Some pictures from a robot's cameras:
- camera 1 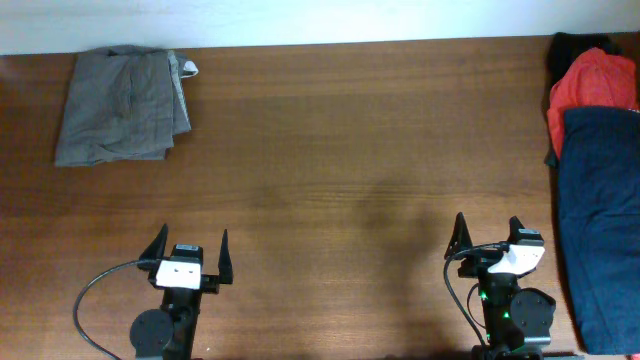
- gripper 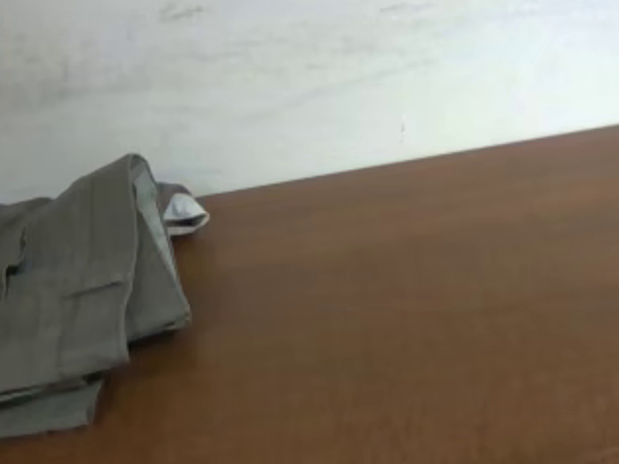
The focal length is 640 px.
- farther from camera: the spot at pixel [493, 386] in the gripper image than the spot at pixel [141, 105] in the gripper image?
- No
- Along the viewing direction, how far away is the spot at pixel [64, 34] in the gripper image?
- Approximately 21.7 inches.
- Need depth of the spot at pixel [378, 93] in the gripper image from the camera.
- The camera is 23.7 inches from the spot at pixel [378, 93] in the gripper image.
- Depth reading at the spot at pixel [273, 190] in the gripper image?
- The camera is 24.4 inches from the spot at pixel [273, 190] in the gripper image.
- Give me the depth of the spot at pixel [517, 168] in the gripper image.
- About 23.0 inches.
